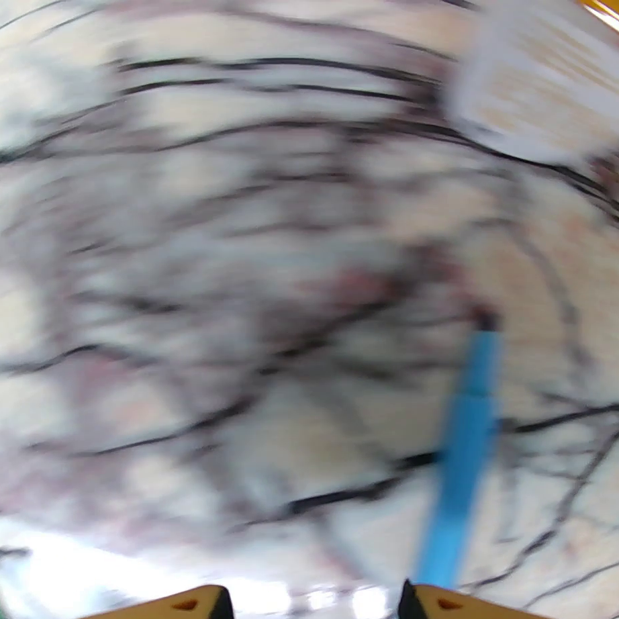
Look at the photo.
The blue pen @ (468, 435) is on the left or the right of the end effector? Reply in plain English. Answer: To reach the blue pen @ (468, 435), the hand has to go right.
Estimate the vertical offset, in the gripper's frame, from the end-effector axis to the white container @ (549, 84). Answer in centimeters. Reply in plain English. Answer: The gripper's vertical error to the white container @ (549, 84), expressed in its own frame, is 10.3 centimeters up.
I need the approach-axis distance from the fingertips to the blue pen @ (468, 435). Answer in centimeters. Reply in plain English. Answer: The along-axis distance from the fingertips to the blue pen @ (468, 435) works out to 4.9 centimeters.
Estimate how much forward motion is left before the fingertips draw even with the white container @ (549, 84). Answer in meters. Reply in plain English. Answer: Along the tool axis, the white container @ (549, 84) sits beyond the tool tip by 0.048 meters.
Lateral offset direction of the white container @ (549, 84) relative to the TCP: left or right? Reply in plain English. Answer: Relative to the end effector, the white container @ (549, 84) falls on the right.
